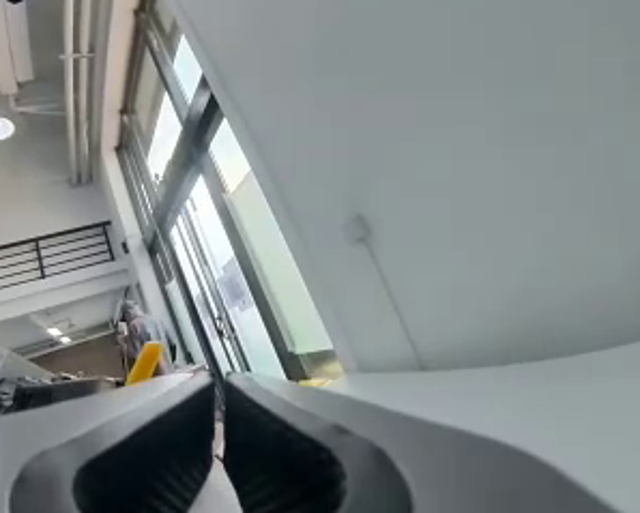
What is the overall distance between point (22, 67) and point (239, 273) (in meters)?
4.260

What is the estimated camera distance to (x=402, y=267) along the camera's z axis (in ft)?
3.833

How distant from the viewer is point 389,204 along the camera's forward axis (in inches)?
44.27

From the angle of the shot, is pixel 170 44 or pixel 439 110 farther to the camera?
pixel 170 44

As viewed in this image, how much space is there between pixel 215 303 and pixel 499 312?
9.106ft

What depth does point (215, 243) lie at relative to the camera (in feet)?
9.538

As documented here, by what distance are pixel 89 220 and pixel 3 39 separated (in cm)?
372.9

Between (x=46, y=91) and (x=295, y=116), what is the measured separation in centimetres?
504.6

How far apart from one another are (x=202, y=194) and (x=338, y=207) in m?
1.932

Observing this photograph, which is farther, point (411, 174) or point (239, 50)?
point (239, 50)

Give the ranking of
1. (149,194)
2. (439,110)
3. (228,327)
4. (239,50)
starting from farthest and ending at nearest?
(149,194), (228,327), (239,50), (439,110)

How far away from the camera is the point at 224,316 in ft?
10.392

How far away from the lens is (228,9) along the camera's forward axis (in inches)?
51.88

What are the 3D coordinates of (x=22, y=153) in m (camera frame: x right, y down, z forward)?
(-5.689, -1.931, 4.314)

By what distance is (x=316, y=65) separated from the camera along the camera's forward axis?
111.6 centimetres

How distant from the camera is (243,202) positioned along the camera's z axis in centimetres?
247.0

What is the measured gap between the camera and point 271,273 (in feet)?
8.132

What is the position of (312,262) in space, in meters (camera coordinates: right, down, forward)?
(-0.032, 0.029, 1.492)

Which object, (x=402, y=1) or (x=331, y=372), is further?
(x=331, y=372)

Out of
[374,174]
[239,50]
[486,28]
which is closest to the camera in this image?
[486,28]

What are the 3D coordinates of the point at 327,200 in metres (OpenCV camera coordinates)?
(0.034, -0.222, 1.314)

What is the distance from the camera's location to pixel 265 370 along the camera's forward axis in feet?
9.576

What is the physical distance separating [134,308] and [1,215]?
13.160 ft
